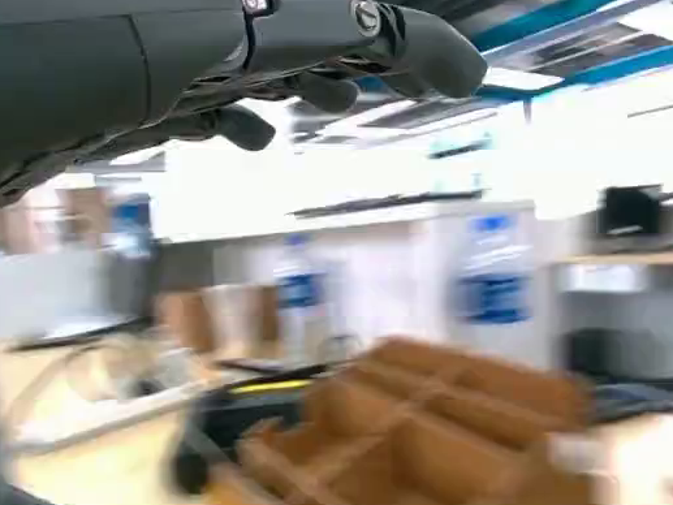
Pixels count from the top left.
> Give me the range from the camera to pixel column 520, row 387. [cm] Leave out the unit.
32.6
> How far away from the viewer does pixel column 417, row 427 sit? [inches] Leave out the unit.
13.3
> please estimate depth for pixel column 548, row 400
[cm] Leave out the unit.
30.8
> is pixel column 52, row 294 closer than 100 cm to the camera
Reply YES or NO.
NO
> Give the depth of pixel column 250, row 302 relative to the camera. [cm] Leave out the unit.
106.3
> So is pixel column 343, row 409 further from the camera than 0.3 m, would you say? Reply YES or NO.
YES
